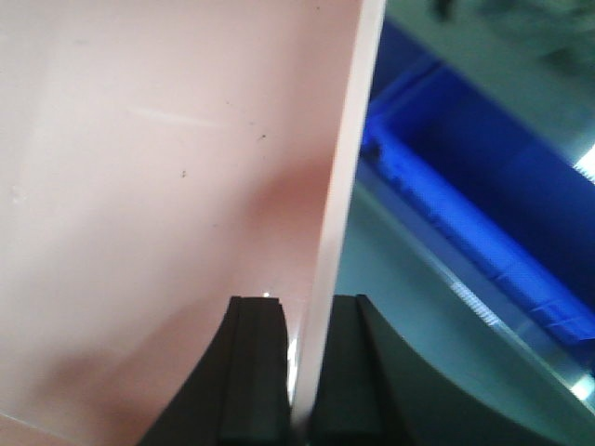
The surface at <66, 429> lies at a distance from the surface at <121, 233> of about 8.6 cm.
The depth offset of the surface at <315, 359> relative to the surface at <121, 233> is -11.1 cm.
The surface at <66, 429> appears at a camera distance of 19.7 cm.
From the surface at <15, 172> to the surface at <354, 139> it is 16.8 cm.
